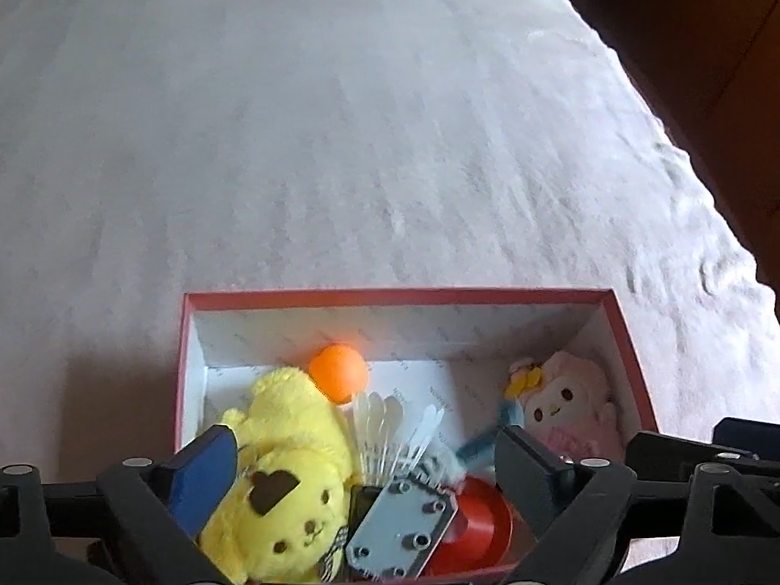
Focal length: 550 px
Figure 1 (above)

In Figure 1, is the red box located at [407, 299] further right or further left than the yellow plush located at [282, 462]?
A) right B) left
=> A
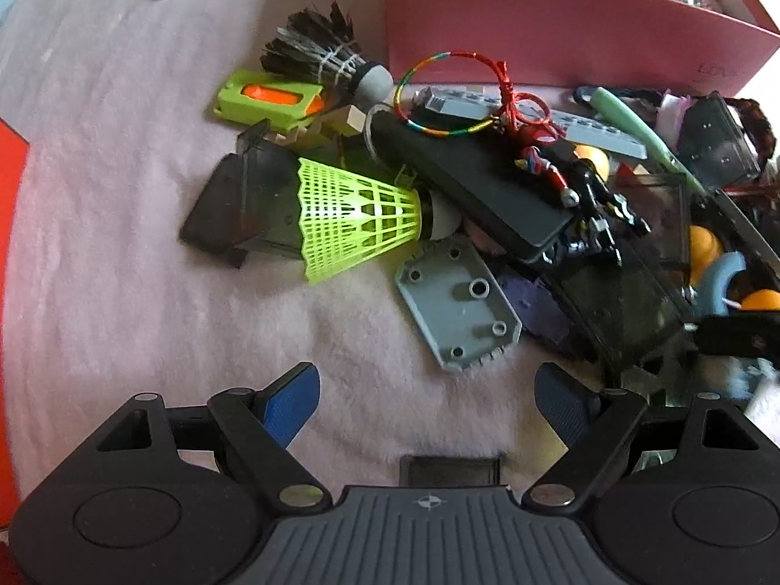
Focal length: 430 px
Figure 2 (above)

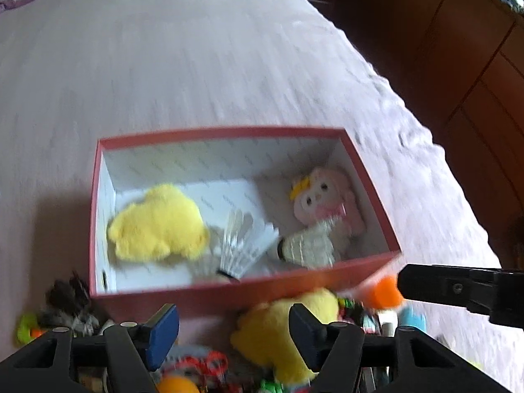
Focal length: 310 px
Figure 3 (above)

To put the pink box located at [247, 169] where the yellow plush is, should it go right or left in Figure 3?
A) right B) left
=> B
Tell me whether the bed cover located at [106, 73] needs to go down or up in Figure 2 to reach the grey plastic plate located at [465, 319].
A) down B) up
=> A
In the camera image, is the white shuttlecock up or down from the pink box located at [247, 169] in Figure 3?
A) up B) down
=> B
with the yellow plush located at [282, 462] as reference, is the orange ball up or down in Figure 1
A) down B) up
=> B
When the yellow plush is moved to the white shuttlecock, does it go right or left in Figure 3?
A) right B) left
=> A
